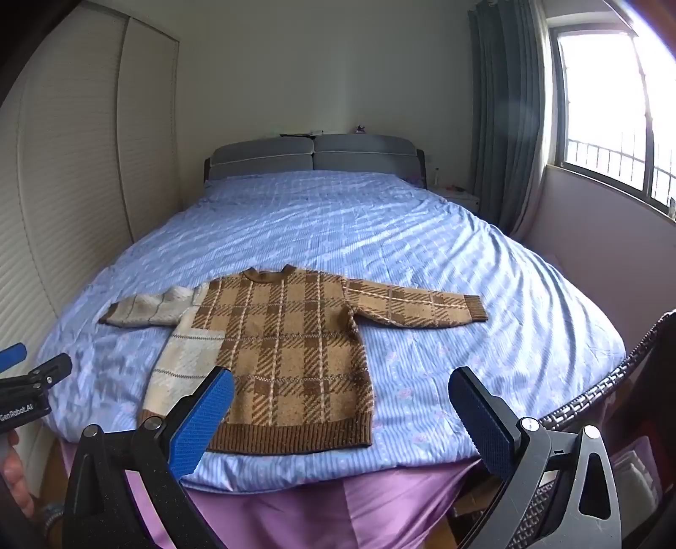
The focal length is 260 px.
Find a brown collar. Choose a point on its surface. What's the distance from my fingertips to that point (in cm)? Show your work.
Where the fingertips would meet: at (343, 362), depth ≈ 12.9 cm
Brown collar: at (264, 277), depth ≈ 62.0 cm
Forward = object depth − fingertip depth = 62.0 − 12.9 = 49.1 cm
Right of the fingertips ≈ -19.1 cm
Down from the fingertips ≈ -6.9 cm
Straight-line distance = √(forward² + right² + down²) = √(49.1² + (-19.1)² + (-6.9)²) = 53.1 cm
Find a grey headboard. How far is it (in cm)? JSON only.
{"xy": [334, 151], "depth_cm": 193.3}
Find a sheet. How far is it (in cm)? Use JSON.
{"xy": [545, 343], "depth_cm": 43.7}
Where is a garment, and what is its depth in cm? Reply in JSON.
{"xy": [285, 332], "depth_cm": 47.7}
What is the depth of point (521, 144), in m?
1.336
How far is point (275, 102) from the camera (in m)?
1.869
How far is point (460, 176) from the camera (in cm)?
230.2
